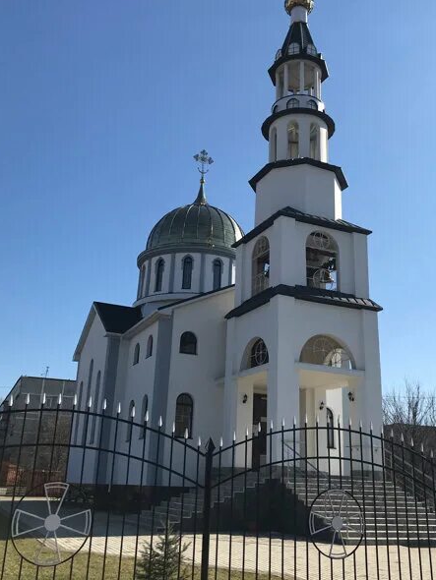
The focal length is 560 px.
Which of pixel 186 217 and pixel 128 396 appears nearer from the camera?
pixel 128 396

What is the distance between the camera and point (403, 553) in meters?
12.1

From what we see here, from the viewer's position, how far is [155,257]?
104 feet

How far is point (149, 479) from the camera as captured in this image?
2110 centimetres

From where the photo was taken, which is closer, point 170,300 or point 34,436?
point 170,300

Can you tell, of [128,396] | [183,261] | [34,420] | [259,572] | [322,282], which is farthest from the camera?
[34,420]

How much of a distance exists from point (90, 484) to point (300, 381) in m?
12.6

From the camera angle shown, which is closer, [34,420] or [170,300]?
[170,300]

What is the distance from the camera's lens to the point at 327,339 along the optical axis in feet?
66.0

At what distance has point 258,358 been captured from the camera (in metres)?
20.4

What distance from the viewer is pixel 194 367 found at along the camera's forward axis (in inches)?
902

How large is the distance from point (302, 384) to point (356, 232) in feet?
20.1

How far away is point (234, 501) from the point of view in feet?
51.6

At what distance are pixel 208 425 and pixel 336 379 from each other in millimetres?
5648

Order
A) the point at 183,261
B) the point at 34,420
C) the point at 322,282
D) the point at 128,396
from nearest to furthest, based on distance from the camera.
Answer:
the point at 322,282 → the point at 128,396 → the point at 183,261 → the point at 34,420

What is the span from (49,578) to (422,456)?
6420 mm

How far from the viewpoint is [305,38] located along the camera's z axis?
82.4ft

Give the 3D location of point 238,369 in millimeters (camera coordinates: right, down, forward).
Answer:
(759, 2892, 20655)

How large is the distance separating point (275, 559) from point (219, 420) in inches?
464

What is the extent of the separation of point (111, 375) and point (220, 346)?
20.8 ft

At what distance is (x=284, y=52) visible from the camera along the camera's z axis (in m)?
24.6

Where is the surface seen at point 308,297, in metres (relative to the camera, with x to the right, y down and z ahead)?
(3.07, 0.25, 19.03)

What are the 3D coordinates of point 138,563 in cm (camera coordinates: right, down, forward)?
(-123, 422, 879)
